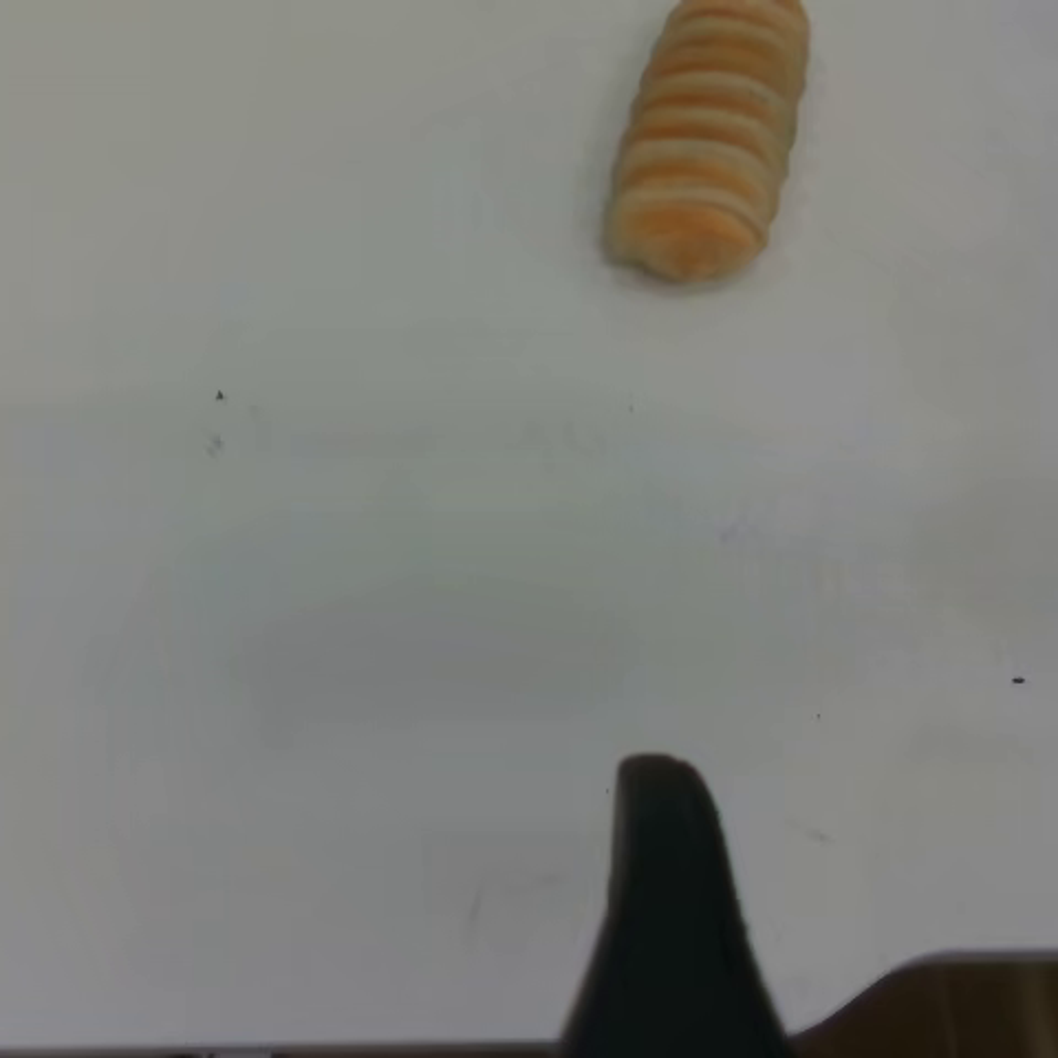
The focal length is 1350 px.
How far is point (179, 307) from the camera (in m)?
0.53
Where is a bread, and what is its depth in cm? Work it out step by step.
Pixel: (704, 159)
Edge pixels: (634, 114), (787, 153)
Size in the image = √((787 − 634)² + (153 − 114)²) = 158 px
Physical size ≈ 6.2 cm
Distance = focal length × physical size / size in the image = 1350 × 6.2 / 158 = 53.0 cm
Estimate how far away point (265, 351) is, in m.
0.52
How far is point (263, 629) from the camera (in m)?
0.47
